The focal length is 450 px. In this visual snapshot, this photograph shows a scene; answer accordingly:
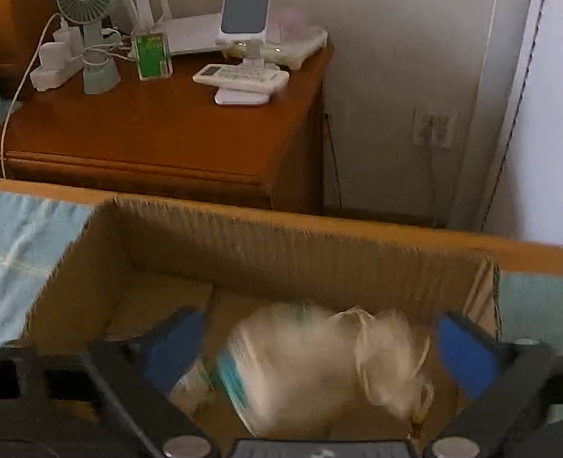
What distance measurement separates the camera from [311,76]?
641 millimetres

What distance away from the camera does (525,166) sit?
2.035ft

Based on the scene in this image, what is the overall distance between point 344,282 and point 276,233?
0.153 feet

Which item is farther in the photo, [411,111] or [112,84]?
[411,111]

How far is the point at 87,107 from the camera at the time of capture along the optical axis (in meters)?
0.622

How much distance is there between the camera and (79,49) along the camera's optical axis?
2.277ft

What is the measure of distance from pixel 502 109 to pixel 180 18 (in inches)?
23.71

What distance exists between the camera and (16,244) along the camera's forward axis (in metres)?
0.345

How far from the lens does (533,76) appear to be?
58.8cm

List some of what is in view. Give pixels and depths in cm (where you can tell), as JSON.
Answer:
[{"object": "open cardboard box", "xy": [278, 238], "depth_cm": 24.3}, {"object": "blurred cream pouch", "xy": [314, 379]}, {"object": "wooden nightstand", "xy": [168, 140], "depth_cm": 53.6}]

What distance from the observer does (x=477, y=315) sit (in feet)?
0.701

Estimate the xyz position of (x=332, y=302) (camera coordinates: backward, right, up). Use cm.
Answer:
(-26.4, 2.9, -4.3)

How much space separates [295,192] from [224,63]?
0.234m

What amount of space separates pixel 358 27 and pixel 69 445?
2.593 ft

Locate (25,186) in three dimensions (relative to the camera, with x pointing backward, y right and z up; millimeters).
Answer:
(-401, -255, 39)

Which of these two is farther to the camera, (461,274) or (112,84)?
(112,84)

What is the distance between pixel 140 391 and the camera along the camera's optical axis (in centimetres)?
7.5

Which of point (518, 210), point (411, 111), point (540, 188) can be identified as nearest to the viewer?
point (540, 188)
